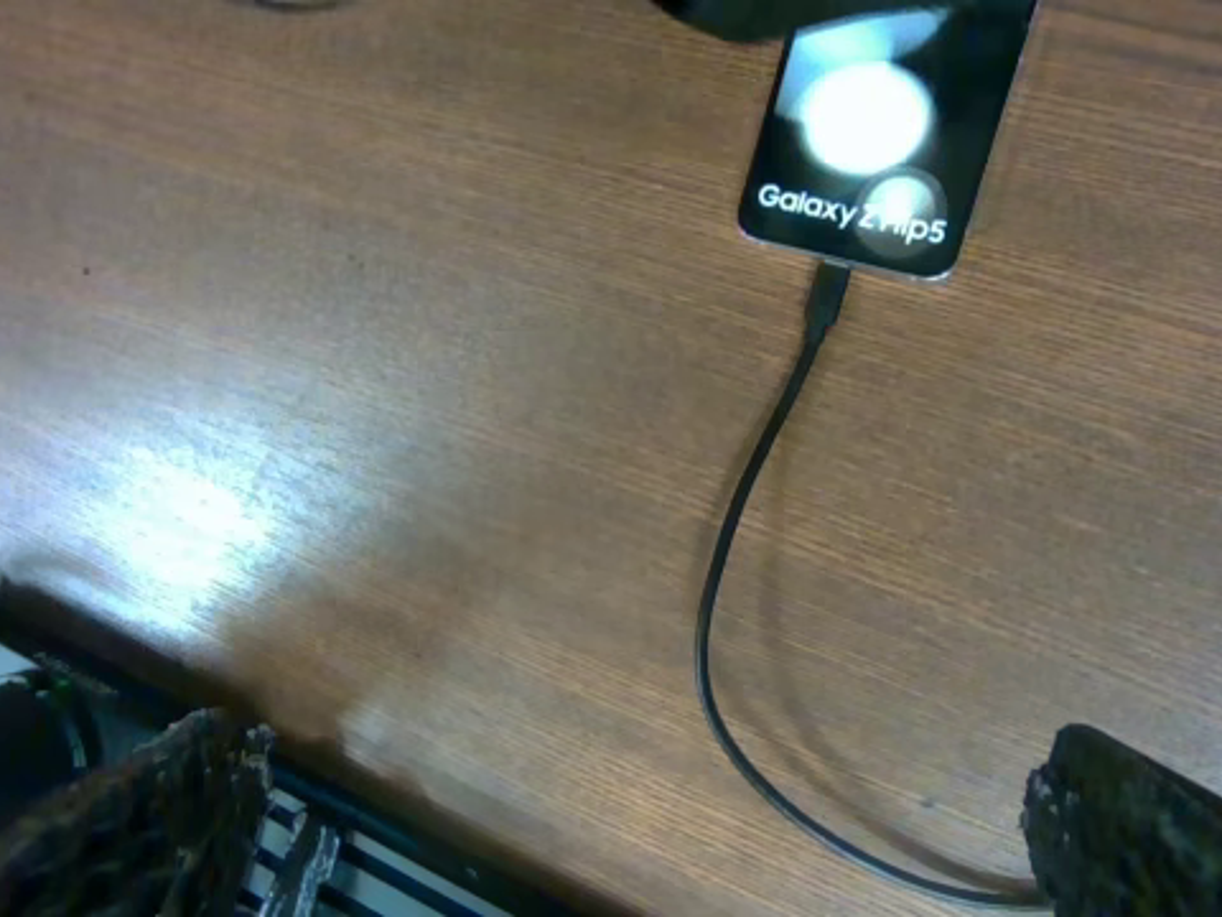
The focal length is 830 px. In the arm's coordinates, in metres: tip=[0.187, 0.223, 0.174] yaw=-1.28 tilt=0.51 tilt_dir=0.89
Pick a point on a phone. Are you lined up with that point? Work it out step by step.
Phone: pixel (866, 138)
Where the gripper would land: (827, 555)
Offset right in the image ≈ 0.012 m
Offset up in the image ≈ 0.132 m
Image right, in the arm's axes = (cos(yaw), sin(yaw)) = (cos(-1.28), sin(-1.28)) = (0.287, -0.958)
Image up, in the arm's axes = (-sin(yaw), cos(yaw)) = (0.958, 0.287)
Move = offset right · image right + offset up · image up = 0.012 · (0.287, -0.958) + 0.132 · (0.958, 0.287) = (0.130, 0.026) m
Target = tip + move = (0.187, 0.223) + (0.130, 0.026) = (0.317, 0.249) m
Distance to move = √(0.130² + 0.026²) = 0.133 m
Lined up (within 0.02 m)? 0.133 ≥ 0.02, so no
